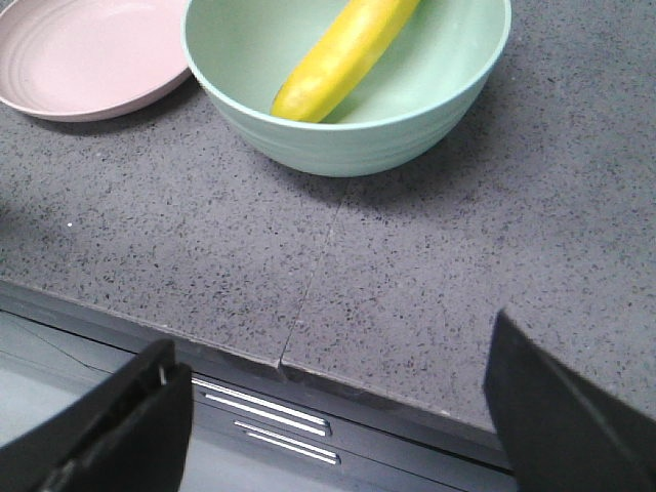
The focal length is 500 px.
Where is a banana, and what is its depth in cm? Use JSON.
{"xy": [342, 52], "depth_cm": 33.9}
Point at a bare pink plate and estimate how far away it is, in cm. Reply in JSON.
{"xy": [82, 56], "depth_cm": 43.3}
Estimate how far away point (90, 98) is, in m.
0.406
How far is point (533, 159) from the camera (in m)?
0.354
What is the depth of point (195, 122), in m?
0.392
